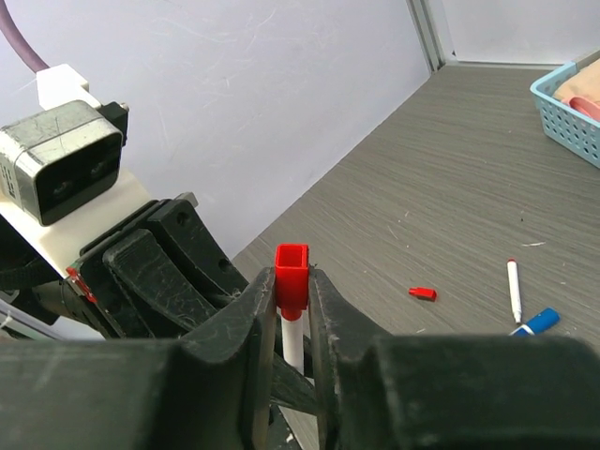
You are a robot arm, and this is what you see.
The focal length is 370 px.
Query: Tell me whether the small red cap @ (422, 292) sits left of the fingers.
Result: no
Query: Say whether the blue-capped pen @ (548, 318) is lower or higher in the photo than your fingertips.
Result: lower
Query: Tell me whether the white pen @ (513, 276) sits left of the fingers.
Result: no
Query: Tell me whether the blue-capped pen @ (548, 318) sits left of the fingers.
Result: no
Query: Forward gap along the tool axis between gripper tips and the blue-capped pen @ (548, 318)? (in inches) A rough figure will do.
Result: about 3 in
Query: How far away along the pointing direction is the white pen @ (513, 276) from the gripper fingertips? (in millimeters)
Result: about 151 mm
